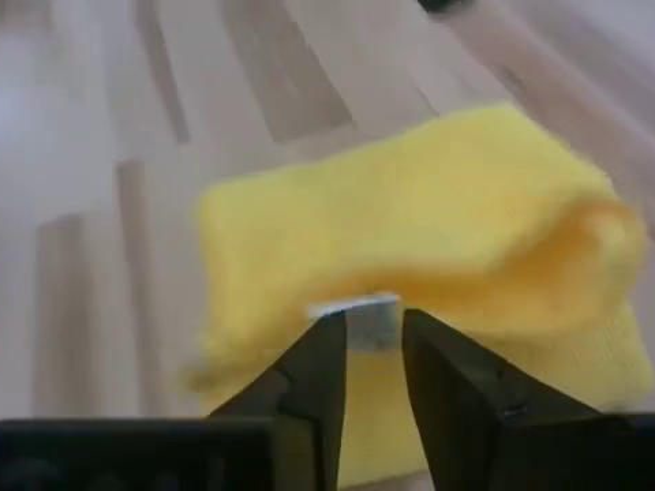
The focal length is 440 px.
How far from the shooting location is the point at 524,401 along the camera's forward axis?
6.1cm

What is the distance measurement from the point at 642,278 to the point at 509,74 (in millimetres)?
135

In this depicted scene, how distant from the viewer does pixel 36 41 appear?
1.019 feet

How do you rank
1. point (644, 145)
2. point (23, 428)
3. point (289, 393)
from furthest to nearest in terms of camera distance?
point (644, 145) → point (289, 393) → point (23, 428)

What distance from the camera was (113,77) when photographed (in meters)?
0.28

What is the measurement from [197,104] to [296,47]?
75 mm

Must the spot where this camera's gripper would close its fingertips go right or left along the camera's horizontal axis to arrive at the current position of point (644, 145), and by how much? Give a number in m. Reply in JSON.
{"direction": "right", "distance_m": 0.143}

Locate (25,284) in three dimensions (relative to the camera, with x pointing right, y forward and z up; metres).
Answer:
(-0.136, 0.199, -0.017)

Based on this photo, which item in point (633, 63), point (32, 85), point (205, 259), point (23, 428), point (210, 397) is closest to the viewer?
point (23, 428)

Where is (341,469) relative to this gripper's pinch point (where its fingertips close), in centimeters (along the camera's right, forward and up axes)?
(-0.7, 3.2, -5.3)

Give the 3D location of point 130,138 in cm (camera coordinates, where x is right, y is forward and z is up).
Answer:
(-10.9, 24.6, 6.0)

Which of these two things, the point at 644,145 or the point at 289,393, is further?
the point at 644,145

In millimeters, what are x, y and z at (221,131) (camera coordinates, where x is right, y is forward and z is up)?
(-58, 243, 62)

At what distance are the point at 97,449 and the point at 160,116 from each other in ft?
0.82

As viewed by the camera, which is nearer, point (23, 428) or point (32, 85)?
point (23, 428)

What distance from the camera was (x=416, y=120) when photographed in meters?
0.23

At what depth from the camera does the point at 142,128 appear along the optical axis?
0.819 feet

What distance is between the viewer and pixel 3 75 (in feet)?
0.95

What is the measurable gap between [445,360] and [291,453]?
0.134 feet

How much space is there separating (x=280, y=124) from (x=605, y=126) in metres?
0.17

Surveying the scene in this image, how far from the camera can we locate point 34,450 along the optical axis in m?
0.04

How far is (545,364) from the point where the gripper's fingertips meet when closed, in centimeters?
7.6

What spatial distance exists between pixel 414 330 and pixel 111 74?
0.28 m

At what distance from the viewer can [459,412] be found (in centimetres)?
7.2

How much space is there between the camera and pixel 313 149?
0.23 m

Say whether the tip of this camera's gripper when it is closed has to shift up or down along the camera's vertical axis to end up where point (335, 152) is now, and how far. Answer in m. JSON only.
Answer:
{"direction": "up", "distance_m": 0.067}

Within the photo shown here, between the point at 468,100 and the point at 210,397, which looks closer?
the point at 210,397
